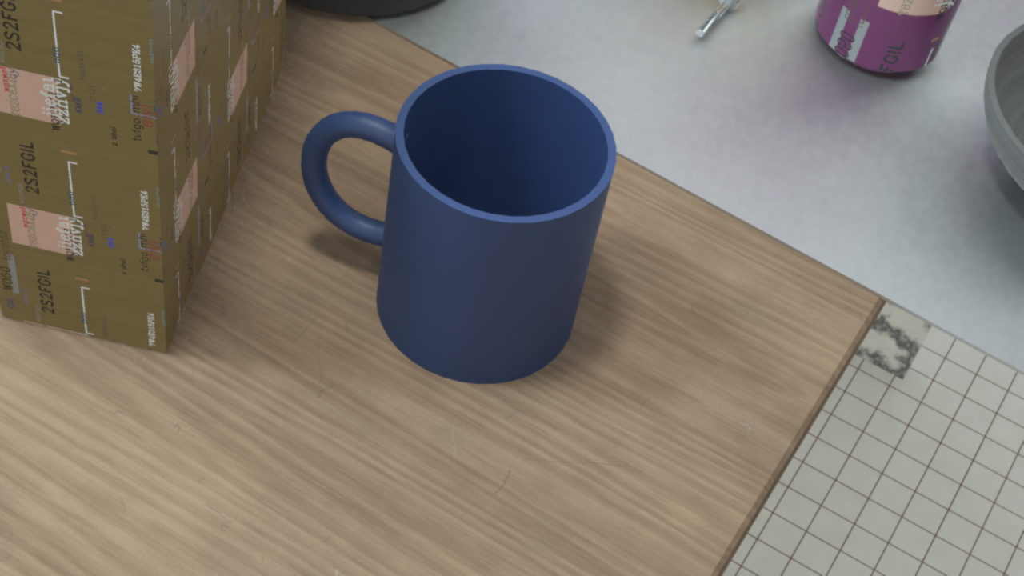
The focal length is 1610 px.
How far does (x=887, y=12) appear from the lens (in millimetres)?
727

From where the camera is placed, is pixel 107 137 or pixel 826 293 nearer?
pixel 107 137

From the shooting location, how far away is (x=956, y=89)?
0.76 metres

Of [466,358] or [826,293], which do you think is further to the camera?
[826,293]

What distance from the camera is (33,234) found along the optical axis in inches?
22.15

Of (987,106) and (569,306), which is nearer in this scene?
(569,306)

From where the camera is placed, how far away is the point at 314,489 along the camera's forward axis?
57.3 cm

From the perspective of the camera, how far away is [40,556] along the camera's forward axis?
1.777 ft

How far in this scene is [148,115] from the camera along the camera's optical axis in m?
0.51

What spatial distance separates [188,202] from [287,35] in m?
0.17

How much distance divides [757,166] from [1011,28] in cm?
18.0

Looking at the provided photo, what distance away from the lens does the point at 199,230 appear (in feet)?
2.00

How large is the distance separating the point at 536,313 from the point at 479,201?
0.251 ft

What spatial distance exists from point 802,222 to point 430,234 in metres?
0.20

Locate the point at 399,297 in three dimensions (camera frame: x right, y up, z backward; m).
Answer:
(-0.042, -0.003, -0.598)

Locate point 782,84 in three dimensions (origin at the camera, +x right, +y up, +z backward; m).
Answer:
(0.125, 0.094, -0.745)

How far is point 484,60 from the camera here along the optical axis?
0.73 m

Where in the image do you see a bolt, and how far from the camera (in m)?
(717,15), 0.761 m
